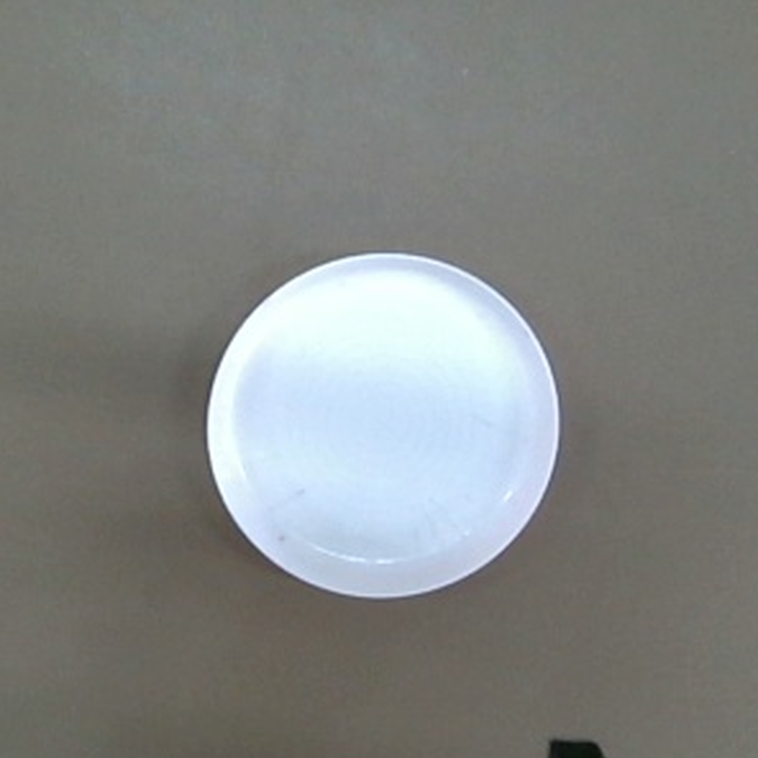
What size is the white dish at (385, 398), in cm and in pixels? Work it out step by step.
Physical span ≈ 18.5 cm
Edges: (208, 425), (556, 425)
Apparent span = 556 − 208 = 348 px
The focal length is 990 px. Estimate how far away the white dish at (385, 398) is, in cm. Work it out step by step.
Depth = focal length × physical span / apparent span = 990 × 18.5 / 348 = 52.6 cm
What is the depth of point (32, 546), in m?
0.548
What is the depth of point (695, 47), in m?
0.504
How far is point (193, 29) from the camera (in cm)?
49.7
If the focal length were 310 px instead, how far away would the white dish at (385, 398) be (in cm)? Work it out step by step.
Depth = focal length × physical span / apparent span = 310 × 18.5 / 348 = 16.5 cm
